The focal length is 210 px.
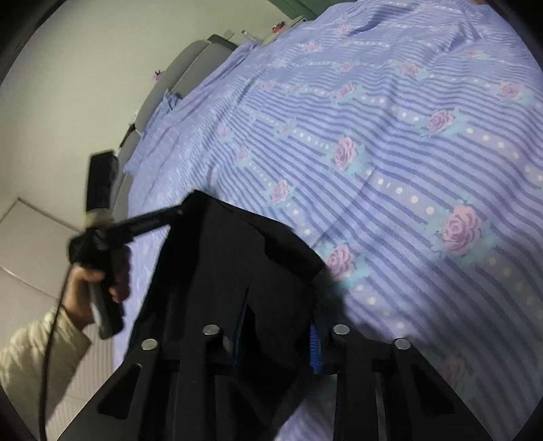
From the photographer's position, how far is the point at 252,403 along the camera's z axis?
96 mm

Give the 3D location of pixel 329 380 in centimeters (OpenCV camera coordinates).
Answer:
(2.8, 7.5, 8.4)

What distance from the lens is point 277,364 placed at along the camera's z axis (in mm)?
95

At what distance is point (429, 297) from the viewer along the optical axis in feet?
0.214

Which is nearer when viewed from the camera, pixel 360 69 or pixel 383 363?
pixel 383 363

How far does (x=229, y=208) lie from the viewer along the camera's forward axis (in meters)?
0.194

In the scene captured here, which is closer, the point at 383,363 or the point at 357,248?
the point at 383,363

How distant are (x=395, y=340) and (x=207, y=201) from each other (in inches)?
8.74

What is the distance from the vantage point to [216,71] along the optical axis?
87.4 cm

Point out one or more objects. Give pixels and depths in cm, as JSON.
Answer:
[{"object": "headboard", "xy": [190, 64], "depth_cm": 103.0}]

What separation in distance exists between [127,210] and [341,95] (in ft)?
6.006

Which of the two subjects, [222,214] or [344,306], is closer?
[344,306]

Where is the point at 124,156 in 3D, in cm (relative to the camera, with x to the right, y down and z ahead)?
(-122.2, -62.1, 128.5)

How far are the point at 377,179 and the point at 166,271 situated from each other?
0.252 metres

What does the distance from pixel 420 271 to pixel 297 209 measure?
0.283 ft

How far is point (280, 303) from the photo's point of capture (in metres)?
0.108

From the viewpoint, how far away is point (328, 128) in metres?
0.138

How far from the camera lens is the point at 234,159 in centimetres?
23.1
